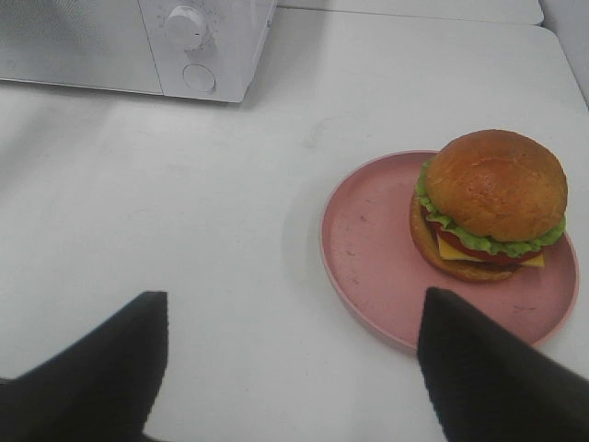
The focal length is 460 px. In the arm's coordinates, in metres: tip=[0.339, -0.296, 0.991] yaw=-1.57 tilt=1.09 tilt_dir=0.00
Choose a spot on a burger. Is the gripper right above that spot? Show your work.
Burger: at (492, 203)
Where the gripper would land: below the image
Gap right in the image: about 0.149 m
Gap up in the image: about 0.165 m
Image right, in the arm's axes = (cos(yaw), sin(yaw)) = (cos(-1.57), sin(-1.57)) = (0.001, -1.000)
Image up, in the arm's axes = (-sin(yaw), cos(yaw)) = (1.000, 0.001)
Move = gap right * image right + gap up * image up = 0.149 * (0.001, -1.000) + 0.165 * (1.000, 0.001) = (0.165, -0.149) m
New position = tip + move = (0.339, -0.296) + (0.165, -0.149) = (0.504, -0.445) m
Distance to move = sqrt(0.165^2 + (-0.149)^2) = 0.222 m
Lined up (within 0.02 m)? 0.222 >= 0.02, so no
